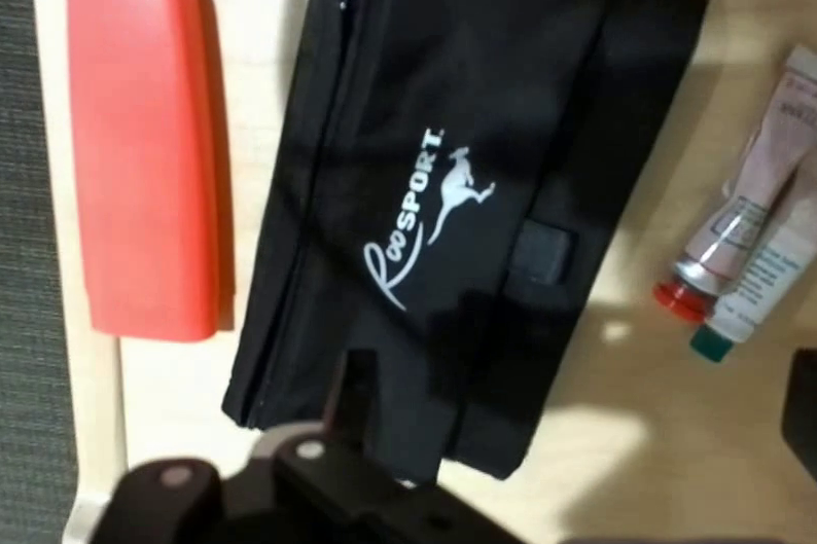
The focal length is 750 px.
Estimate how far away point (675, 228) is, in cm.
23.4
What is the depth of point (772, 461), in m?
0.265
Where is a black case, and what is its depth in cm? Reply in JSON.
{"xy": [498, 51], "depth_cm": 20.2}
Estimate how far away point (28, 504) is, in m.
1.218
